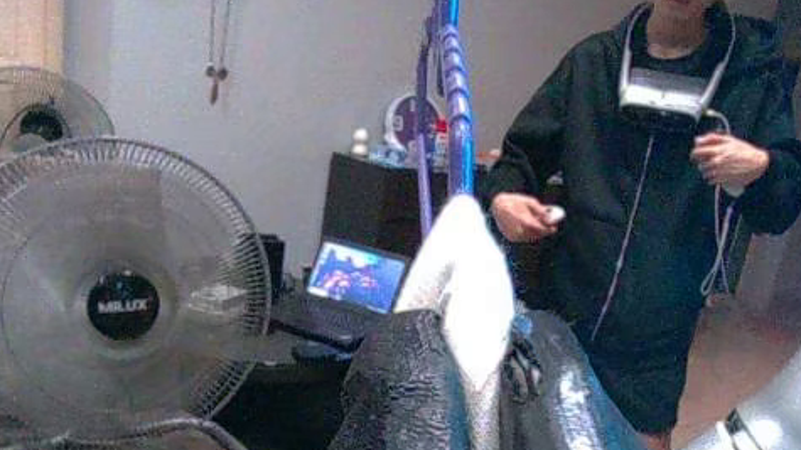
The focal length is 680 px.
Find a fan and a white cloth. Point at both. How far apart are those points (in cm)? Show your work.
Fan: at (95, 277), depth ≈ 96.6 cm
White cloth: at (459, 277), depth ≈ 8.6 cm
Offset in the image plane ≈ 45.1 cm
Depth offset = 96.6 − 8.6 = 88.0 cm
Straight-line distance = √(offset in the image plane² + depth offset²) = √(45.1² + 88.0²) = 98.9 cm
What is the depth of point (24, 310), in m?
0.930
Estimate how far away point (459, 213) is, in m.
0.097
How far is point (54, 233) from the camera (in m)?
0.936
